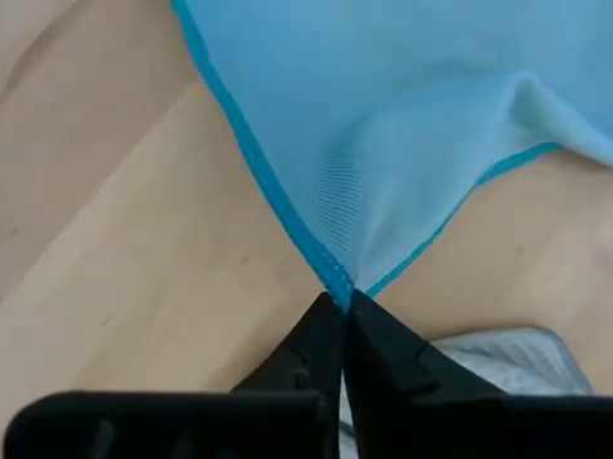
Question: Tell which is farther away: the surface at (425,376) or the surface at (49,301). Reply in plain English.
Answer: The surface at (49,301) is the more distant one.

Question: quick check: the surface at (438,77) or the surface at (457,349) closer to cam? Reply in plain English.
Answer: The surface at (438,77) sits closer.

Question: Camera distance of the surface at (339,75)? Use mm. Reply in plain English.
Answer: The surface at (339,75) sits about 182 millimeters away.

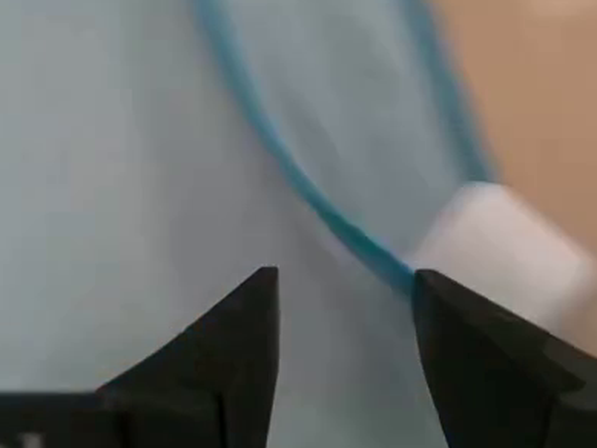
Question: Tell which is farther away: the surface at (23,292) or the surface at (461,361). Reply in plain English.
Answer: The surface at (23,292) is the more distant one.

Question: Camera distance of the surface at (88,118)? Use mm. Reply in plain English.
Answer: The surface at (88,118) sits about 160 millimeters away.

